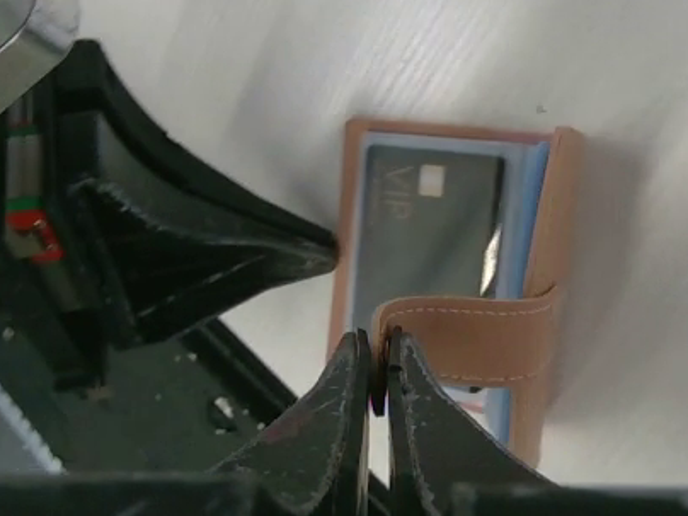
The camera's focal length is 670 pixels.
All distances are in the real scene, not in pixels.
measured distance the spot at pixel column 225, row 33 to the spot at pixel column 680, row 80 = 18.7 centimeters.
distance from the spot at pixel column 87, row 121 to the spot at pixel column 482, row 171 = 12.5 centimeters.
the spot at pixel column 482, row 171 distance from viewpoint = 22.8 centimeters.
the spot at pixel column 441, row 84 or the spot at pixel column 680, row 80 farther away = The spot at pixel column 441, row 84.
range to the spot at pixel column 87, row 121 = 17.6 centimeters.
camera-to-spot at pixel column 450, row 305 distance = 15.8 centimeters.
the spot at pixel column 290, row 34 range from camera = 27.5 centimeters.
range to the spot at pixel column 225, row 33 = 29.3 centimeters.
